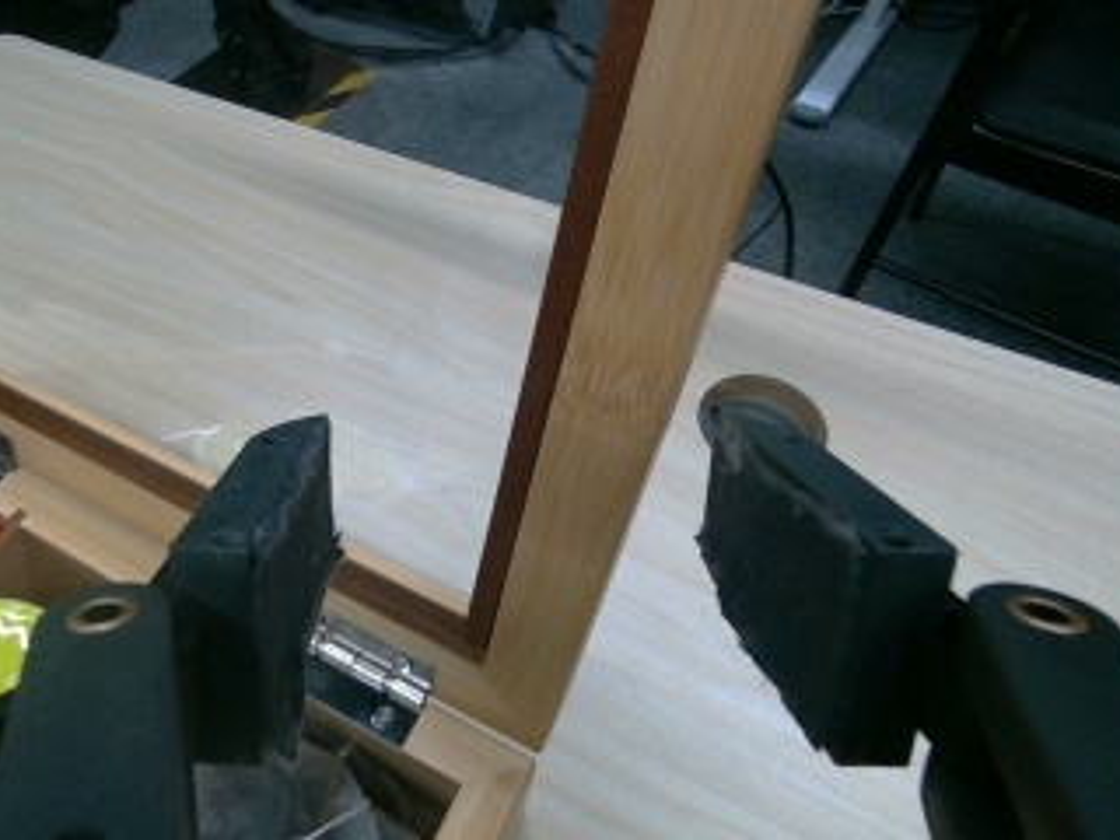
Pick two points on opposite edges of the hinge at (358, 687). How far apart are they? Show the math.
Real size ≈ 1.9 cm
Endpoints: (343, 717), (383, 643)
Size in the image = √((383 - 343)² + (717 - 643)²) = 84 px
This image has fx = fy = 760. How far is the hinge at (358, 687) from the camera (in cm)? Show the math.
Distance = focal length × real size / size in the image = 760 × 1.9 / 84 = 17.2 cm
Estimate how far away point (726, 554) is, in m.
0.093
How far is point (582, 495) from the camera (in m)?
0.129
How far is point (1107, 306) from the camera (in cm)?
116.2
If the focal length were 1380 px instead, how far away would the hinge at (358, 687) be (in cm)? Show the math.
Distance = focal length × real size / size in the image = 1380 × 1.9 / 84 = 31.2 cm
